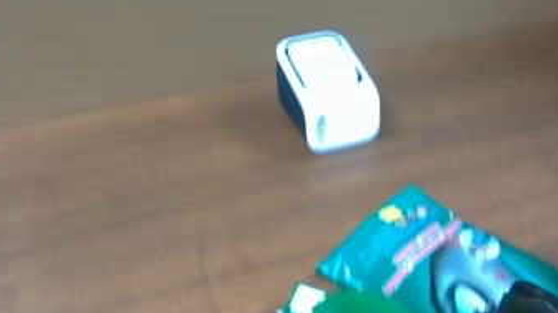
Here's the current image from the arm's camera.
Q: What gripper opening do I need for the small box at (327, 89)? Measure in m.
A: About 0.107 m.
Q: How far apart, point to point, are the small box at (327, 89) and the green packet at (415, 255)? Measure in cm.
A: About 21.1 cm.
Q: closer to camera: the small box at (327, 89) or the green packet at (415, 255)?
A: The green packet.
